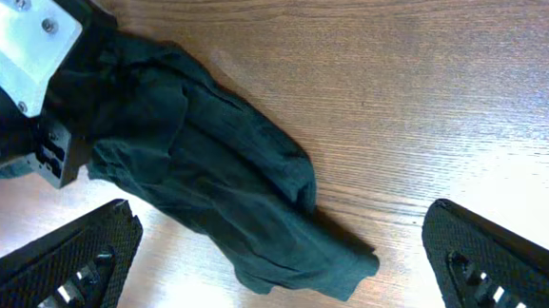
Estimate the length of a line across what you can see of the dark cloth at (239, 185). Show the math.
Real span ~ 28.2 cm
Opposite edges: (111, 97), (368, 275)
Span in pixels = sqrt((368 - 111)**2 + (275 - 97)**2) = 313 px
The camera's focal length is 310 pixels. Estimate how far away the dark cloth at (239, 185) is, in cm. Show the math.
Depth = focal length * real span / span in pixels = 310 * 28.2 / 313 = 27.9 cm
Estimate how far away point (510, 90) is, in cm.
20.2
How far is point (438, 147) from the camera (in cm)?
23.0
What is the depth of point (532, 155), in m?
0.212
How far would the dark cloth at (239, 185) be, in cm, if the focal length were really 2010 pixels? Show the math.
Depth = focal length * real span / span in pixels = 2010 * 28.2 / 313 = 181.1 cm
